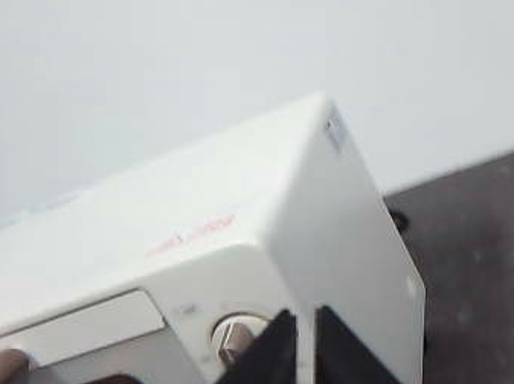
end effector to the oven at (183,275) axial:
16.2 cm.
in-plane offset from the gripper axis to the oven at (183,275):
Left 5.3 cm / down 8.4 cm.
